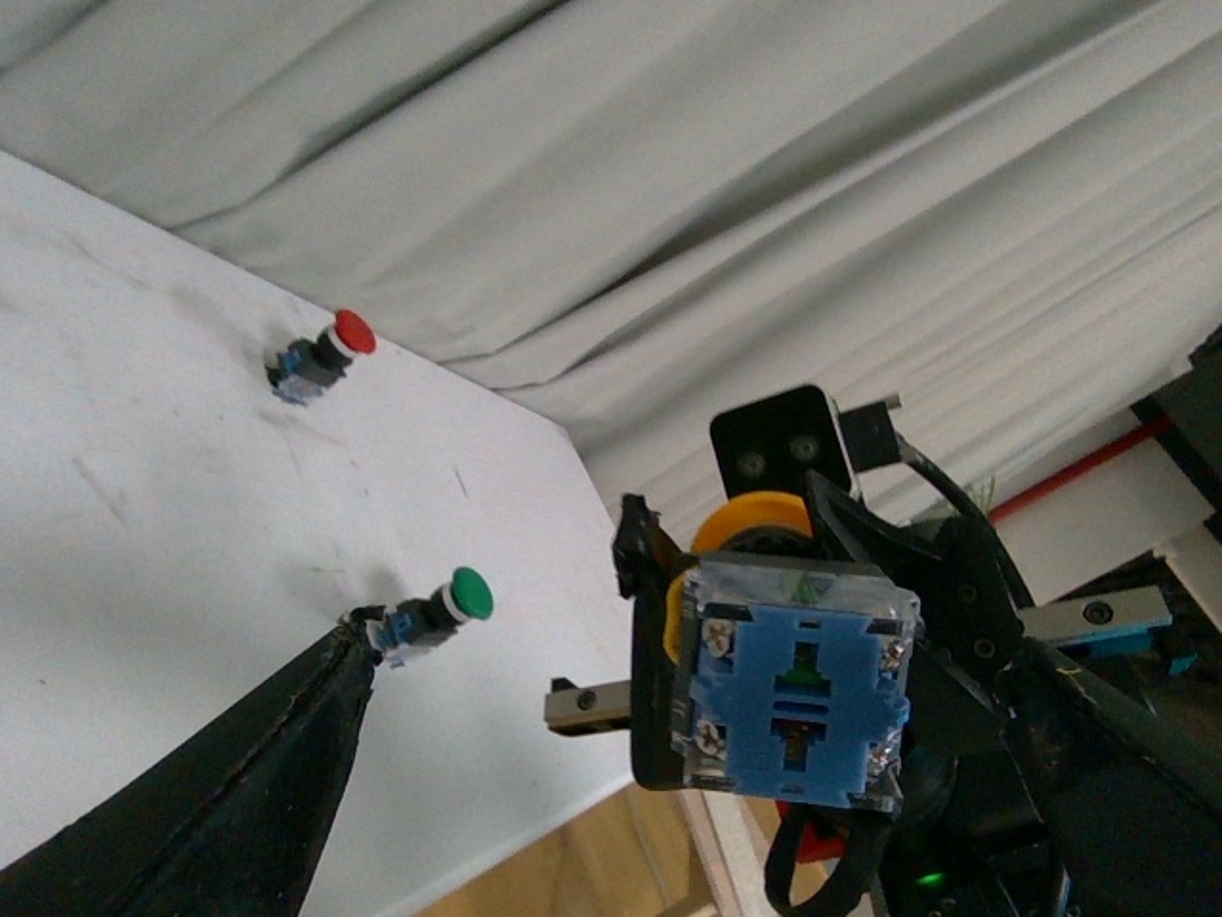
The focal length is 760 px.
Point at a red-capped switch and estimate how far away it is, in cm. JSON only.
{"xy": [321, 356], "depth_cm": 54.7}
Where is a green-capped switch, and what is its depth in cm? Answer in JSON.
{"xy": [430, 616], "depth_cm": 49.3}
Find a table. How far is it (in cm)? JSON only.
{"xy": [134, 535], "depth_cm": 38.7}
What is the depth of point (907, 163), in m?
0.803
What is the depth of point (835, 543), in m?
0.180
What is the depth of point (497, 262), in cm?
70.9
